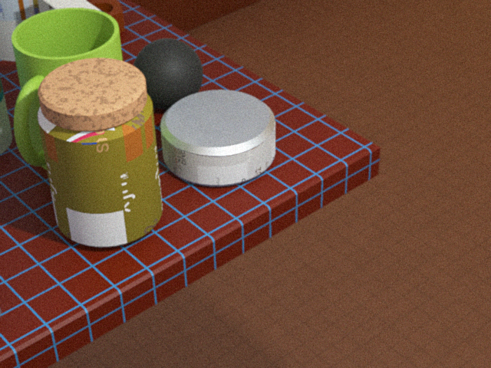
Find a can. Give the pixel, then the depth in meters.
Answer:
[218, 138], 0.701 meters

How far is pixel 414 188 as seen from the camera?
70.57 inches

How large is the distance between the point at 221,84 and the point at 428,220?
38.14 inches

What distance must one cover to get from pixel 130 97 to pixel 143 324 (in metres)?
0.972

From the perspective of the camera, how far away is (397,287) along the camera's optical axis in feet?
5.207

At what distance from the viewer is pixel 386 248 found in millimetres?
1662

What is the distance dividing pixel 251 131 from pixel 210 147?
35 millimetres

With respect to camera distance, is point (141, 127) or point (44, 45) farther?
point (44, 45)

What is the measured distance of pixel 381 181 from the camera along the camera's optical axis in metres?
1.811

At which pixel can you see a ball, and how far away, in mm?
(169, 71), 757 mm

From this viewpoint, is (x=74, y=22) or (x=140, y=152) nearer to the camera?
(x=140, y=152)

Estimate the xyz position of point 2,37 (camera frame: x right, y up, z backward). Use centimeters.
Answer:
(-21.1, 12.7, -85.0)

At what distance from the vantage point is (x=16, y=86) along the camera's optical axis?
2.723 ft

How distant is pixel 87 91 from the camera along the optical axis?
612 millimetres

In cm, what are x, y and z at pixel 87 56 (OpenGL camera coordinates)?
(-10.9, 8.8, -67.2)

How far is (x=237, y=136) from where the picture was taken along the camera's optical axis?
702 mm

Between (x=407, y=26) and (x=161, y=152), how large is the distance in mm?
1628

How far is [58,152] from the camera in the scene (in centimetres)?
61.5

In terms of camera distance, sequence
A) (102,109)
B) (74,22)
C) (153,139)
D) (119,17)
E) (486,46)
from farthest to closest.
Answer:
(486,46) → (119,17) → (74,22) → (153,139) → (102,109)
